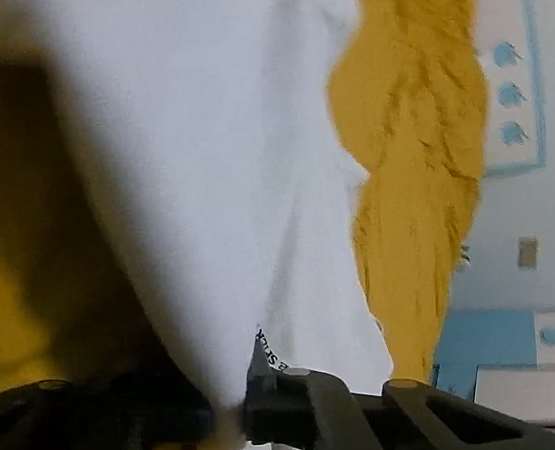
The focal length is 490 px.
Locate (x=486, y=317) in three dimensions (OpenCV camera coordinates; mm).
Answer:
(1034, 449, 2226)

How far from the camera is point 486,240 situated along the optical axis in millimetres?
2112

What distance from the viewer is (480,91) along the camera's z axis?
61.08 inches

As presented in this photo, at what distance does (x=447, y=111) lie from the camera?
1361 mm

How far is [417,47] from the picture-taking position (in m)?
1.186

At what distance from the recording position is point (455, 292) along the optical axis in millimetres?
2282

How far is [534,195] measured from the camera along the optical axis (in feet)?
6.384

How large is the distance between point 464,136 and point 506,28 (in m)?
0.618

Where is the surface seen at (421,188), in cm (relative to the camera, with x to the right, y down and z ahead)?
(28.8, -7.4, 94.9)

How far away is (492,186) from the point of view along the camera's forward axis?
199.2cm

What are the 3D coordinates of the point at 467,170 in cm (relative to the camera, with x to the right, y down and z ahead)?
(61.1, -17.3, 148.4)

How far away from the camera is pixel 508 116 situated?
1.818 metres

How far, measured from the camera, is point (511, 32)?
166.2 centimetres
